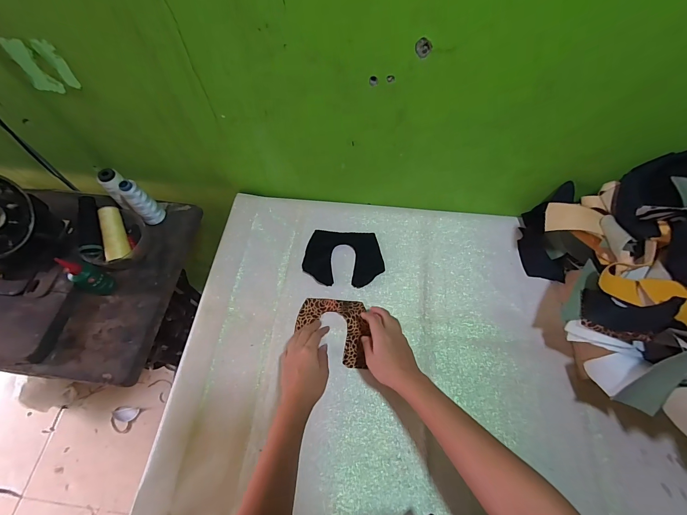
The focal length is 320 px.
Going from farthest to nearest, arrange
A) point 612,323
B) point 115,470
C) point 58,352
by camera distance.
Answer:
point 115,470, point 58,352, point 612,323

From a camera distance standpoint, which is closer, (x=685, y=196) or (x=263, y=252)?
(x=685, y=196)

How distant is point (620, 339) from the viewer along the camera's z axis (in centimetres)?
43.6

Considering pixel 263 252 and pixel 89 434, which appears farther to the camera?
pixel 89 434

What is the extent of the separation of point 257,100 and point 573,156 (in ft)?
1.750

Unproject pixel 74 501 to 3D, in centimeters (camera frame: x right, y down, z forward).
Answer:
(-95.2, 86.6, 112.4)

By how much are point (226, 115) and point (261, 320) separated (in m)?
0.370

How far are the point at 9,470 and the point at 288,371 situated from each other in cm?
142.8

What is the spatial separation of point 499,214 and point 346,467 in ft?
1.873

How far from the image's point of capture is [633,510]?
45.5 centimetres

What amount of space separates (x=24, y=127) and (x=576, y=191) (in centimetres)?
107.0

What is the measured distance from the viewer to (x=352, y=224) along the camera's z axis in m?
0.689

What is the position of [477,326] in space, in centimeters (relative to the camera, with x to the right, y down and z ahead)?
(24.5, 12.7, 58.0)

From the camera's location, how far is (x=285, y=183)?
693mm

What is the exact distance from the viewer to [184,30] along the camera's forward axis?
429mm

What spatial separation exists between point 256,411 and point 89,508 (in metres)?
1.101

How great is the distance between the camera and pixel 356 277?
0.628 metres

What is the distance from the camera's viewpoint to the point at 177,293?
97.9 centimetres

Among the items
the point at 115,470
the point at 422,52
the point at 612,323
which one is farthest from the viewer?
the point at 115,470

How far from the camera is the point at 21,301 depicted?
610 mm

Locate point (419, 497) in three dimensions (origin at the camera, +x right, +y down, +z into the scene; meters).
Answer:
(0.113, 0.355, 0.468)

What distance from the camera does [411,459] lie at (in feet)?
1.609
